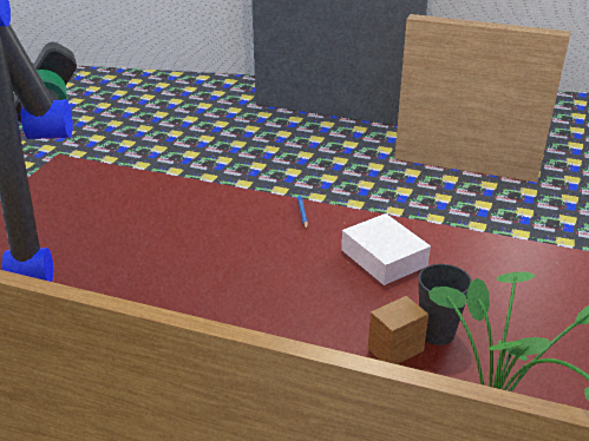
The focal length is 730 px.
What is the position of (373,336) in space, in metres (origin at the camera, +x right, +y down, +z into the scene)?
(0.119, 0.175, 1.091)

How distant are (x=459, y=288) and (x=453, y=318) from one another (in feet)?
0.177

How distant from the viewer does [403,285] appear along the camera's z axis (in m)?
1.248

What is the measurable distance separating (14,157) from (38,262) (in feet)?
0.520

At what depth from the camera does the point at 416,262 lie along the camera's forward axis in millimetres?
1268

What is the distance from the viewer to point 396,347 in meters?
1.065

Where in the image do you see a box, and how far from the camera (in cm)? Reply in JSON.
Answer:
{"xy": [385, 249], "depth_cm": 126.1}

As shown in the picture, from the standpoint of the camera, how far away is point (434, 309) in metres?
1.079

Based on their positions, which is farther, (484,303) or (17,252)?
(17,252)

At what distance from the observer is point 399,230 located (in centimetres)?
130.9

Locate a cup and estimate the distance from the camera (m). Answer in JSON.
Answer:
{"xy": [438, 315], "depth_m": 1.083}

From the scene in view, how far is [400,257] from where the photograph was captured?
1.241 m

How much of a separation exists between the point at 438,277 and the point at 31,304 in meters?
0.611

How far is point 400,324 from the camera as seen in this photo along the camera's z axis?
3.447 feet

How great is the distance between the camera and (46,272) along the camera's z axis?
110.0 cm

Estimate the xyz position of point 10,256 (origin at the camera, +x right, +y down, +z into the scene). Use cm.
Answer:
(-42.4, 5.4, 109.0)

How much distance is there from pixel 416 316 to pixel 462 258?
28.5 centimetres
